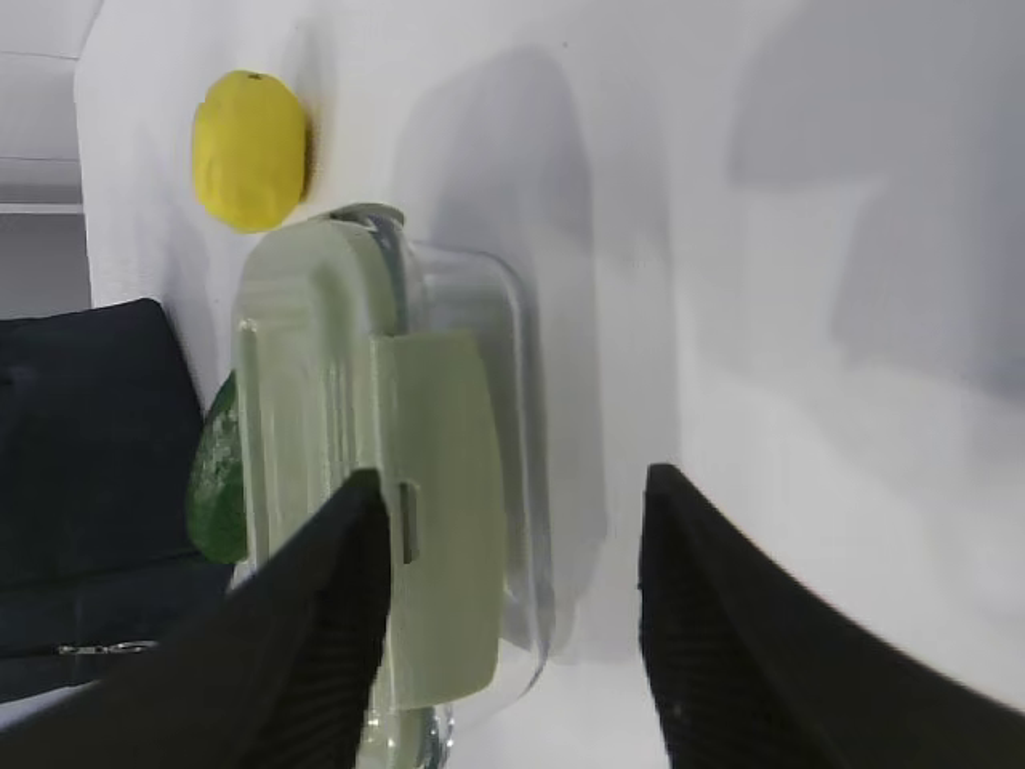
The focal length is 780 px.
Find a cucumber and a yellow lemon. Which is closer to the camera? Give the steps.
Cucumber: at (215, 500), depth ≈ 37.0 cm
Yellow lemon: at (250, 120), depth ≈ 30.8 cm
Compare the depths: 30.8 < 37.0
Closer to the camera: yellow lemon
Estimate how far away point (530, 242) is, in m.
0.21
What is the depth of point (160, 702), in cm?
6.4
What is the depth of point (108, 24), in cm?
69.1
